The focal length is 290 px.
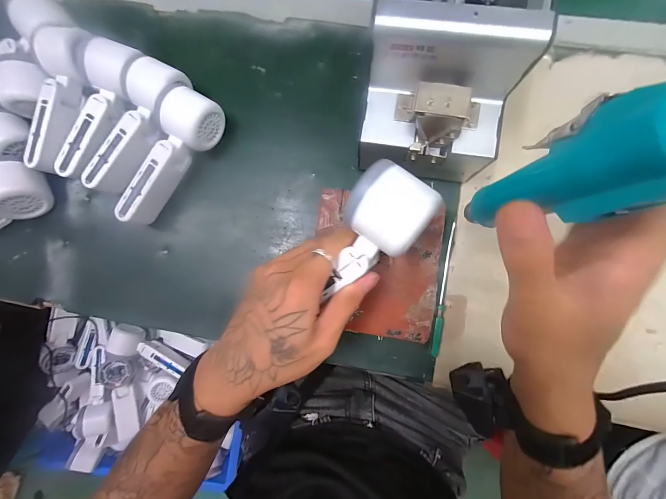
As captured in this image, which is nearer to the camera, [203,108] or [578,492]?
[578,492]

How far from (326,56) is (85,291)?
0.42 metres

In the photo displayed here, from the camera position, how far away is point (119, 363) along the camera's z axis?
56.3 cm

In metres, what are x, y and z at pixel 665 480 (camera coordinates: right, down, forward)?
(0.443, 0.309, 0.391)

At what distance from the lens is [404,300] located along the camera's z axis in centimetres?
29.8

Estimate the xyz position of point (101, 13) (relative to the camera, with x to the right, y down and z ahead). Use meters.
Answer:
(-0.295, -0.302, 0.376)

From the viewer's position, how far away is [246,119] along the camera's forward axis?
14.12 inches

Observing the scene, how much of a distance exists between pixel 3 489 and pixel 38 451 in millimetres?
625

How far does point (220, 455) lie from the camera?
2.124 ft

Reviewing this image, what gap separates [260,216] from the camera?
35.7 centimetres

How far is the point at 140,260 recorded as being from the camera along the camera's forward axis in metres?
0.36

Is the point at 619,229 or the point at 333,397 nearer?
the point at 619,229

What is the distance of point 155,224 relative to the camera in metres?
0.36

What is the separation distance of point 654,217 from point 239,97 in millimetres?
387

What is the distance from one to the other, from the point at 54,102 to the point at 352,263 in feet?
1.27

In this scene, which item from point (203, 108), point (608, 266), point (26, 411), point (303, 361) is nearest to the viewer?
point (608, 266)

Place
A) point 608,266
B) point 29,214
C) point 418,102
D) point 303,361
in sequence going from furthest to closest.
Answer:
point 29,214 → point 418,102 → point 303,361 → point 608,266

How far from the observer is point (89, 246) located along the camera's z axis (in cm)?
37.1

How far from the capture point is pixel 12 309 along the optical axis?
475 mm

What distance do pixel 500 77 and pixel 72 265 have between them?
51.5 centimetres

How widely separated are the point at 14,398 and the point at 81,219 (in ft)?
1.49

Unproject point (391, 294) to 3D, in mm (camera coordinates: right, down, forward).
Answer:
(59, 47, 300)

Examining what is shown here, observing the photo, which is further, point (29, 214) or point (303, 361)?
point (29, 214)
